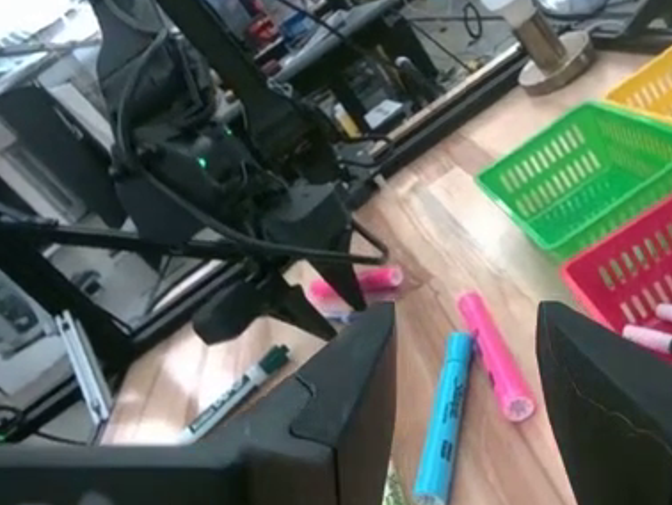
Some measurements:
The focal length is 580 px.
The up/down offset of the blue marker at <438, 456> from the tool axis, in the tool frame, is 17 cm down.
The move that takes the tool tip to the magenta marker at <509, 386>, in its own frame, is 4 cm to the right, 14 cm down and 17 cm forward.
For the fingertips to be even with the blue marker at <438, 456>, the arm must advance 15 cm.
